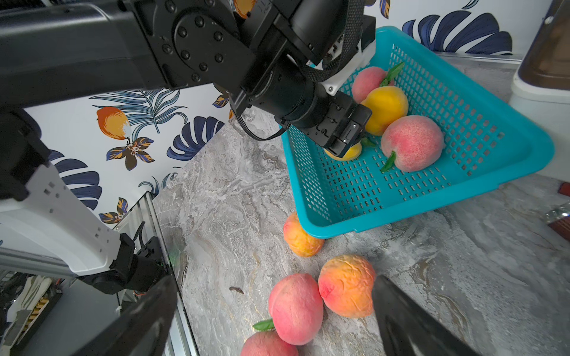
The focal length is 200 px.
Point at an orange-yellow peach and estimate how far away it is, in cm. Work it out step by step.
Location: (305, 245)
Edge pixels: (285, 223), (316, 253)
Apparent size = √((316 − 285)² + (253 − 223)²) = 43 px
True size ≈ 6.4 cm
Distance = focal length × true size ÷ apparent size = 200 × 6.4 ÷ 43 = 29.8 cm
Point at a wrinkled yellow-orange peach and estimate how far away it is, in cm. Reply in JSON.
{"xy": [347, 277], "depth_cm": 23.8}
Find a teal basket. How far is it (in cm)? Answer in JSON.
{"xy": [497, 149], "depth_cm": 23.0}
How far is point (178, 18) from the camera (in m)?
0.141
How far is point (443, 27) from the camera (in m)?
0.415
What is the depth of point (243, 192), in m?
0.482
